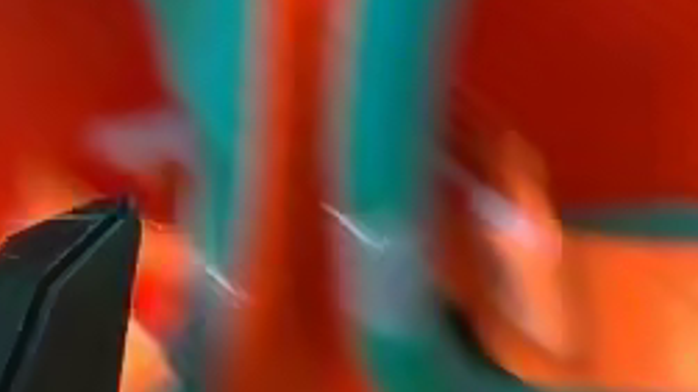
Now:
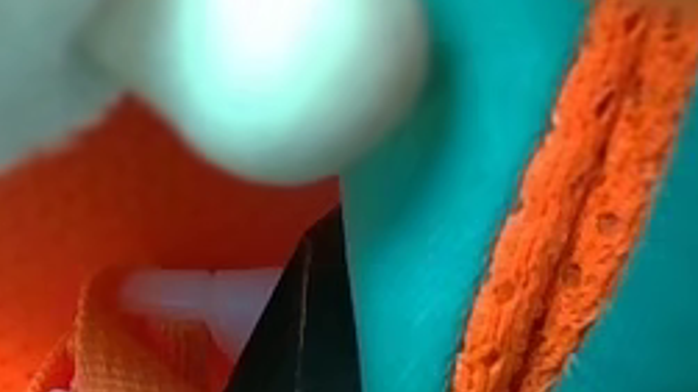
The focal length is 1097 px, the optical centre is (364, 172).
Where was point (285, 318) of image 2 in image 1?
on the gripper
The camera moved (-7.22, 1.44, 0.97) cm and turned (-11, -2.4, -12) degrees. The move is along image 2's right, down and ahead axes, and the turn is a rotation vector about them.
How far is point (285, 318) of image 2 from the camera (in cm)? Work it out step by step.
Match in image 1: it moves with the camera, so can't triangulate
Depth by eye ~ 9.6 cm
